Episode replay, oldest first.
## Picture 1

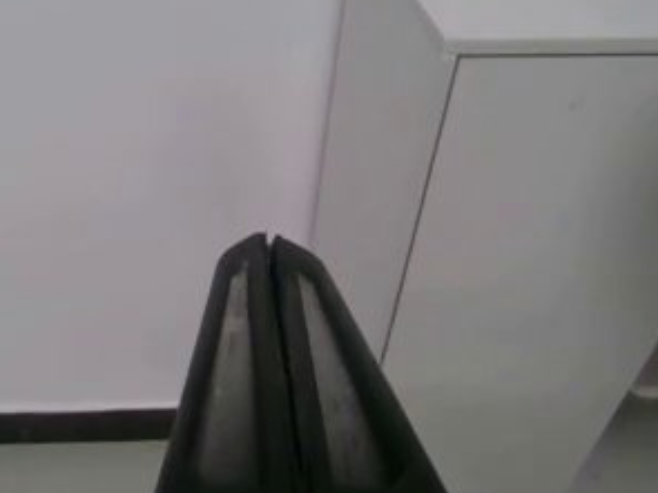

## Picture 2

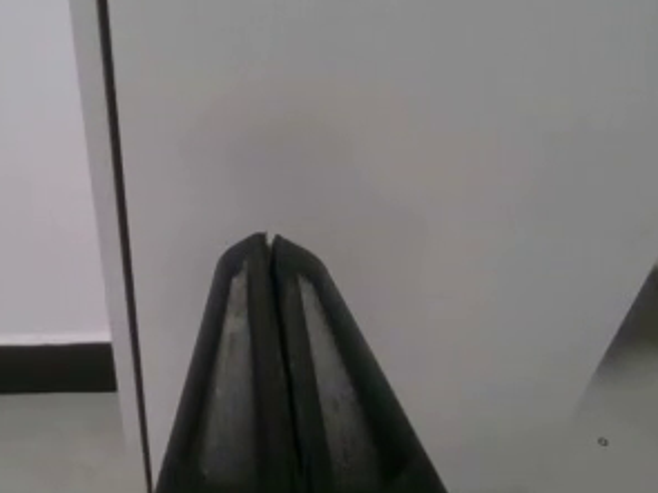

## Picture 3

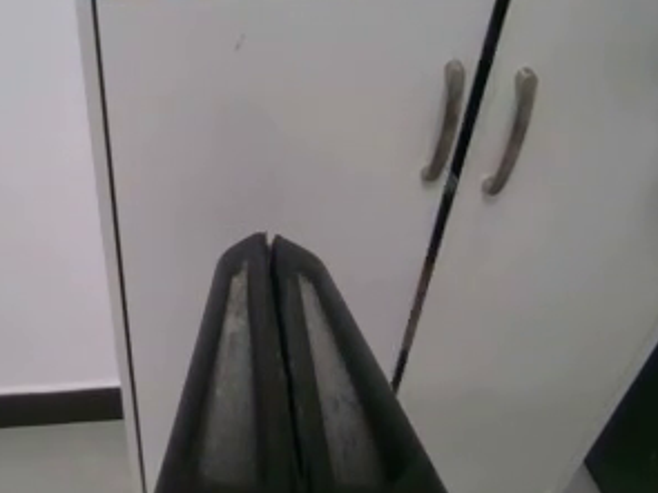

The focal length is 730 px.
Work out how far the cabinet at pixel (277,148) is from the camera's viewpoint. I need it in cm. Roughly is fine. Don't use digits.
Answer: forty-nine centimetres
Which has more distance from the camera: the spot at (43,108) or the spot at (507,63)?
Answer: the spot at (43,108)
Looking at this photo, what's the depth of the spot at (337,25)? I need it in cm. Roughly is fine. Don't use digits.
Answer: forty-four centimetres
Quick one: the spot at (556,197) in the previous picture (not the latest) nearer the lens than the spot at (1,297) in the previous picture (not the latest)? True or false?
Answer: true
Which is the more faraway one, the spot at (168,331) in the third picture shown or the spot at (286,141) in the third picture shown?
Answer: the spot at (168,331) in the third picture shown
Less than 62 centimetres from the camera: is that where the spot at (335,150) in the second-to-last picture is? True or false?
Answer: true
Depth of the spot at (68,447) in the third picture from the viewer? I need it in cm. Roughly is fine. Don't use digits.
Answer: ninety-eight centimetres
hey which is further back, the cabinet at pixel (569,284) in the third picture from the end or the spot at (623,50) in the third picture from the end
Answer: the cabinet at pixel (569,284) in the third picture from the end
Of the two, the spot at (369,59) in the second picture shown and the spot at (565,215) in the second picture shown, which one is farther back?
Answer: the spot at (565,215) in the second picture shown
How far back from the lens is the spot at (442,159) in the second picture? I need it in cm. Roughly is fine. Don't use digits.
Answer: twenty-nine centimetres
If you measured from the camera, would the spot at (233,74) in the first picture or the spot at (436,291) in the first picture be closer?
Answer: the spot at (436,291) in the first picture
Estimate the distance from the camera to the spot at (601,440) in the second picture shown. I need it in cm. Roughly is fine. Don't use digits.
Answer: fifty-nine centimetres
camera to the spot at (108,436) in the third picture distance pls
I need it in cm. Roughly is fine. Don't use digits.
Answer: one hundred centimetres
